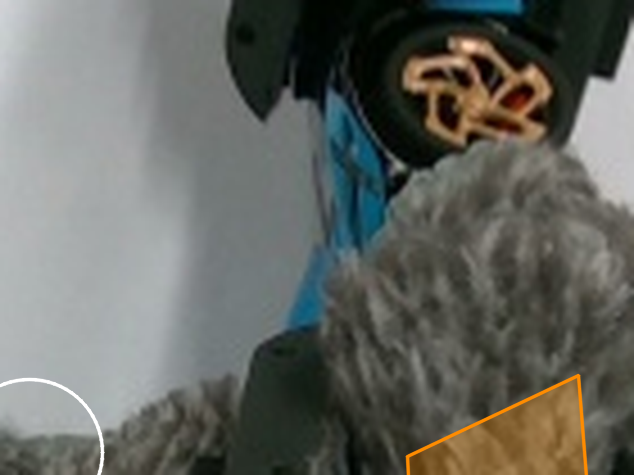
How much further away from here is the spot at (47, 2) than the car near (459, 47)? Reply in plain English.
The spot at (47, 2) is farther by 85 mm.
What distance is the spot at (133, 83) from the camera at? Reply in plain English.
193 mm or so.
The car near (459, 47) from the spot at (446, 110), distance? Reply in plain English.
About 8 mm, straight-line.
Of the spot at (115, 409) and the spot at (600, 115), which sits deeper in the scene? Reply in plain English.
The spot at (600, 115) is farther.
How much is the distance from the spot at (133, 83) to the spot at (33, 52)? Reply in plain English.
About 20 mm apart.
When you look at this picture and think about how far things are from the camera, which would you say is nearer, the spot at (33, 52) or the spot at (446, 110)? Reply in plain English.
The spot at (446, 110), it seems.
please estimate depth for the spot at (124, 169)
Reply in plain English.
Looks like 180 mm.
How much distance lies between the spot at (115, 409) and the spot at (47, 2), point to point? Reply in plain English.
roughly 91 mm
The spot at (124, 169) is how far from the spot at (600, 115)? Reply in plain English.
I get 99 mm.
